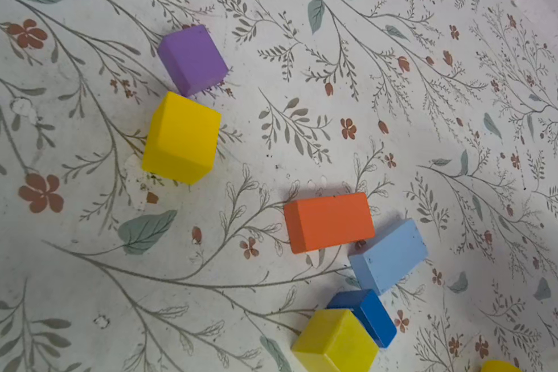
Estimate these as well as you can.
> Tell me which of the yellow cube near (183, 138) and the purple block near (194, 62) sits nearer to the lens.
the yellow cube
